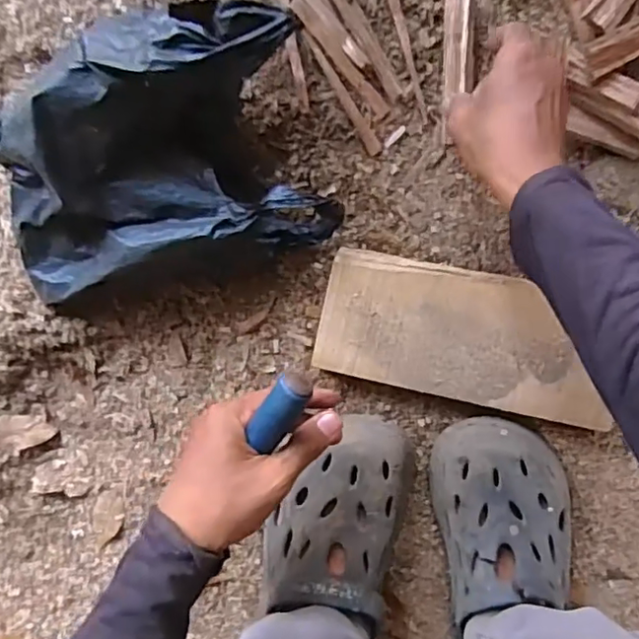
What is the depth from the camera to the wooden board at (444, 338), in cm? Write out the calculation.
Opposite edges: (313, 351), (613, 419)
True span across the view ≈ 26.7 cm
Apparent span = √((613 − 313)² + (419 − 351)²) = 308 px
Focal length ≈ 580 px
Distance = focal length × true span ÷ apparent span = 580 × 26.7 ÷ 308 = 50.3 cm
